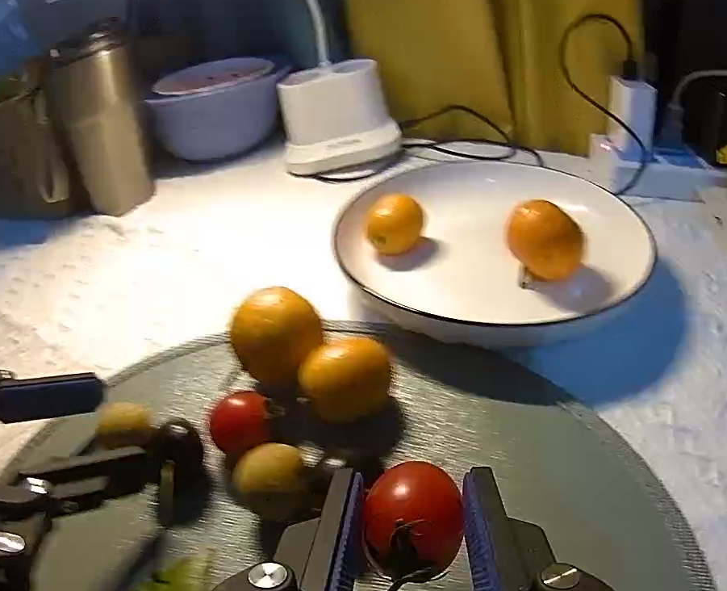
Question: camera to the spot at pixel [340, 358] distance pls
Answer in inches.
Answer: 7.4in.

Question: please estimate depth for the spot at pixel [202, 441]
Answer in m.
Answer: Estimated at 0.181m.

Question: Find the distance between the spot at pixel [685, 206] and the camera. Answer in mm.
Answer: 320mm, roughly.

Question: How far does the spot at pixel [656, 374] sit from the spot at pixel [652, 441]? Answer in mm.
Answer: 41mm

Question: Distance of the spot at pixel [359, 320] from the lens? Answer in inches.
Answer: That's 10.0in.

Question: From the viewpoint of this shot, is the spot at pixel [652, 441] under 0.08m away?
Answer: No

